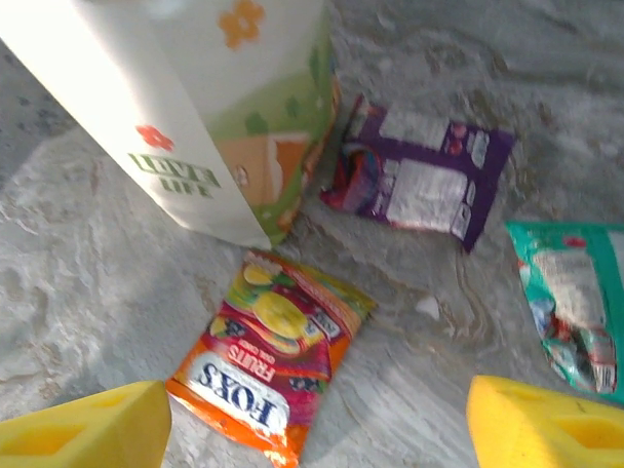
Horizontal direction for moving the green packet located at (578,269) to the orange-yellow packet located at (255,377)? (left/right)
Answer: Left.
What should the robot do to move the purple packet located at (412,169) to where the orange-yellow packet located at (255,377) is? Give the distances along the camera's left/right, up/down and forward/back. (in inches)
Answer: Left by 5.5in / down by 7.0in / back by 1.8in.
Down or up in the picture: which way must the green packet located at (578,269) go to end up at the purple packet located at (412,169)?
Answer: Up.
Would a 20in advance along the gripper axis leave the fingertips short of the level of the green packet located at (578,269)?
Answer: No.
